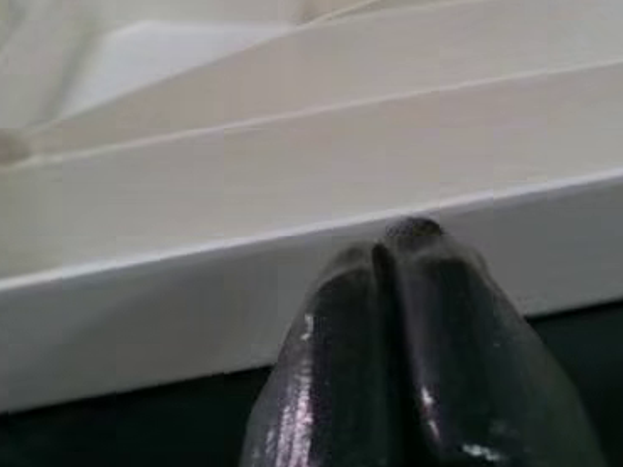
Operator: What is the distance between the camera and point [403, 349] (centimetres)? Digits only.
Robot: 7.1
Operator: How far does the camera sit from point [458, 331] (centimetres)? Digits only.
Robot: 6.8
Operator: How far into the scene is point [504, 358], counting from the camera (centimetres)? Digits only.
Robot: 6.6
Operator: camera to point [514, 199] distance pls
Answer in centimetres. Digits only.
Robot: 11.7
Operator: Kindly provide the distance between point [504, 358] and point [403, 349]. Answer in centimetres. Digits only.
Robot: 1.0
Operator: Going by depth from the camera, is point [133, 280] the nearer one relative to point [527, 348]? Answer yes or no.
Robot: no
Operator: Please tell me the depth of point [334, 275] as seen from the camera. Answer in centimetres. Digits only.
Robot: 8.1
